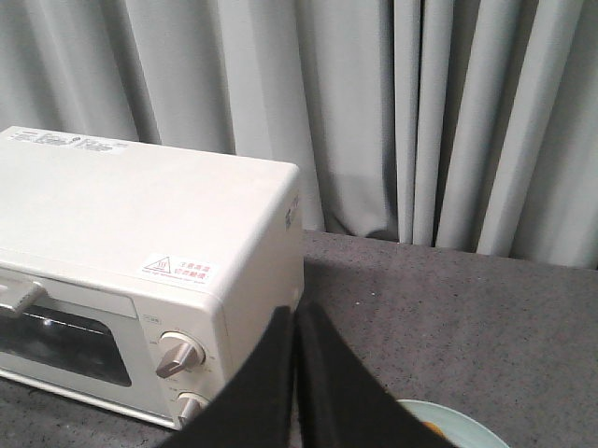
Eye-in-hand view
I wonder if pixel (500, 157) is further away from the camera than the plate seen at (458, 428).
yes
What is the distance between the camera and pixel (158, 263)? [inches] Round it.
It's about 14 inches away.
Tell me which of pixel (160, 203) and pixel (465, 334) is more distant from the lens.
It's pixel (465, 334).
